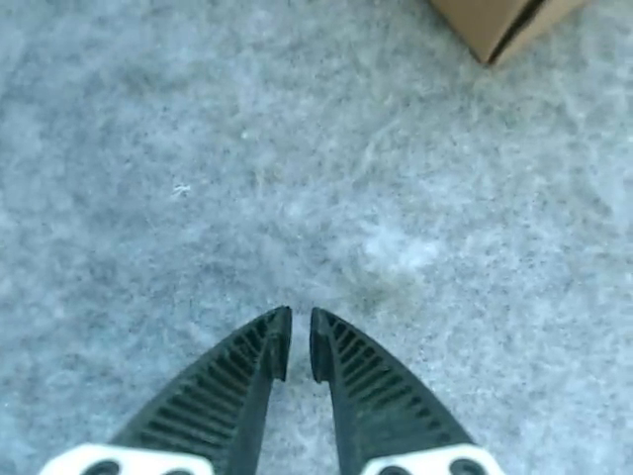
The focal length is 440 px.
Along the camera's viewing axis, the point at [191, 125] is 0.144m out.
Along the camera's viewing axis, the cardboard box near [495, 20] is 0.127m out.
Along the camera's viewing axis, the point at [138, 266] is 0.138m out.
Along the camera's viewing axis, the point at [70, 242] is 0.139m out.
Along the camera's viewing axis, the point at [545, 76] is 0.145m out.
Along the camera's viewing axis, the point at [542, 345] is 0.133m out.
The depth at the point at [406, 68] is 0.146m.
The estimated depth of the point at [157, 172] from the camera is 0.142m.
